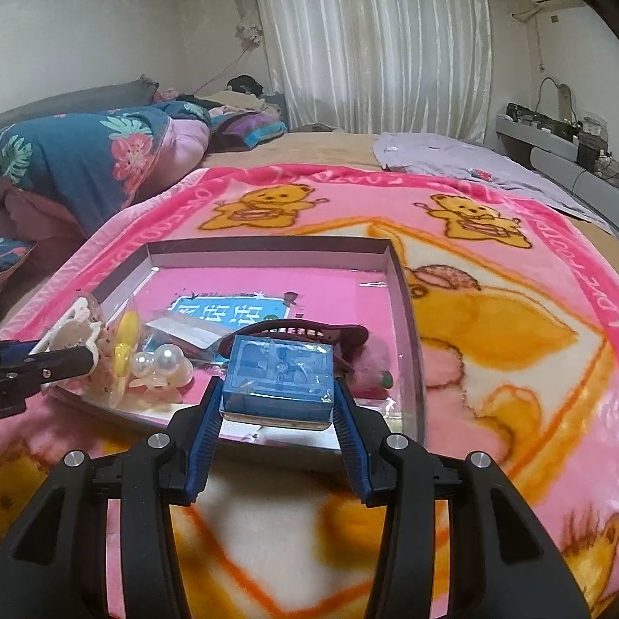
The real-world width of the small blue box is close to 4.0 cm.
